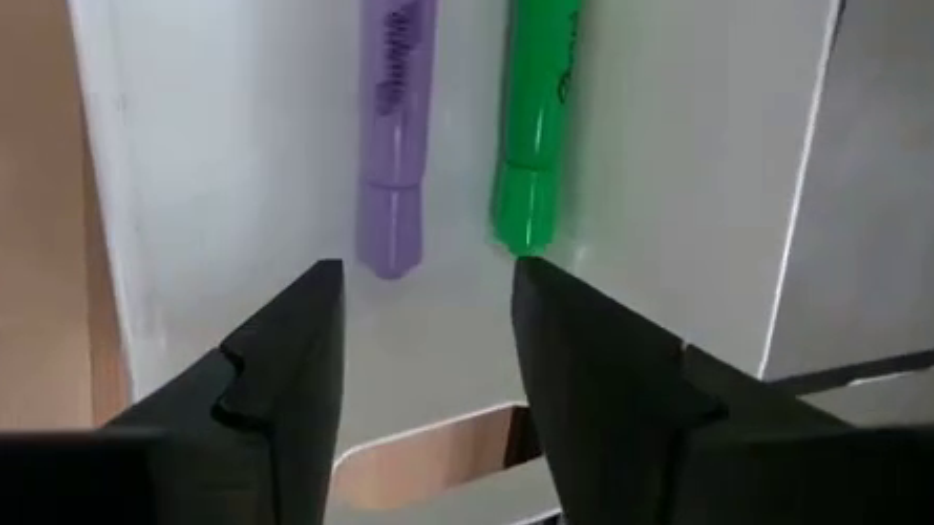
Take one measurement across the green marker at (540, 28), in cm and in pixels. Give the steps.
Actual size ≈ 1.8 cm
Edge pixels: (508, 26), (577, 32)
Size in pixels = sqrt((577 - 508)^2 + (32 - 26)^2) = 69 px
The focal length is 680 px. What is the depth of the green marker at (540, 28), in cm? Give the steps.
Distance = focal length * actual size / size in pixels = 680 * 1.8 / 69 = 17.7 cm
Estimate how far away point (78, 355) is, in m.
0.183
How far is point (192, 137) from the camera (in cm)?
17.2
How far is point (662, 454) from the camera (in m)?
0.061
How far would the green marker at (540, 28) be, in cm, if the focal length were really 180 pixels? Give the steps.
Distance = focal length * actual size / size in pixels = 180 * 1.8 / 69 = 4.7 cm
